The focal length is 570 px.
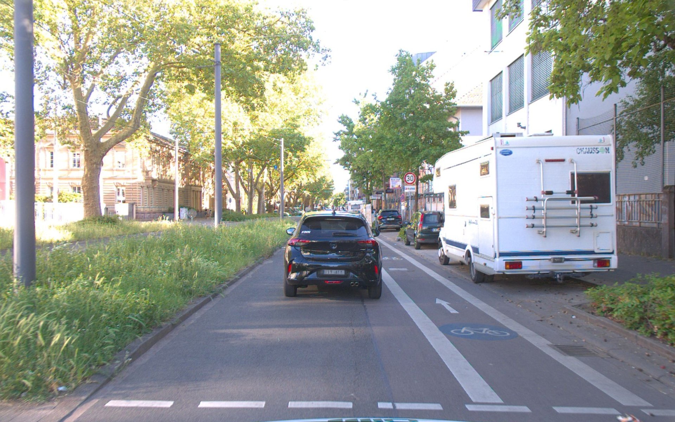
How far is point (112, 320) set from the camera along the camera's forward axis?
6176 mm

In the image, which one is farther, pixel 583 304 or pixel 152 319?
pixel 583 304

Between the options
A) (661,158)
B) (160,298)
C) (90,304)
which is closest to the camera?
(90,304)

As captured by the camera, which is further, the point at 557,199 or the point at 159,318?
the point at 557,199

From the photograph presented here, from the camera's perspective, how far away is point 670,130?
17.1m

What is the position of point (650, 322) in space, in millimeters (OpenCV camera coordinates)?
(3667, 1307, 6768)

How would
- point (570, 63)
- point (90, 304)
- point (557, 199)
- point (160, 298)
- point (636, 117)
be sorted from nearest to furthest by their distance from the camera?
1. point (90, 304)
2. point (160, 298)
3. point (570, 63)
4. point (557, 199)
5. point (636, 117)

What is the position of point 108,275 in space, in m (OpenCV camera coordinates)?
(-3.49, 0.96, 8.44)

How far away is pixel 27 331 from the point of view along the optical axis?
4876 millimetres

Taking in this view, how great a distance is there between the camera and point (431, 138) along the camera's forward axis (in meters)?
27.4

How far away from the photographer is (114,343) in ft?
17.8

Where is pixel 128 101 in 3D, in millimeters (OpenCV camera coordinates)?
(-12867, -6074, 33985)

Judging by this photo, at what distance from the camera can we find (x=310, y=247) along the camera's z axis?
9.05 m

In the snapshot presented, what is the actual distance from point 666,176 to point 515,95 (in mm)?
8051

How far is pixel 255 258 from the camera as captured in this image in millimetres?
15910

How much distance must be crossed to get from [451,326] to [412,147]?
66.8 ft

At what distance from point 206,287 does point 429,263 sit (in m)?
9.35

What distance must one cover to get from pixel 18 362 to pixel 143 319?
1617 mm

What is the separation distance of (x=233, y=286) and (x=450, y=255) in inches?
231

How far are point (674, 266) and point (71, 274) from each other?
1344 cm

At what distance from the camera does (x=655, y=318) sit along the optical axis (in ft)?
22.2

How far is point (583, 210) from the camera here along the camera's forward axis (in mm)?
10283

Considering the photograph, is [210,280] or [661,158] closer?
[210,280]
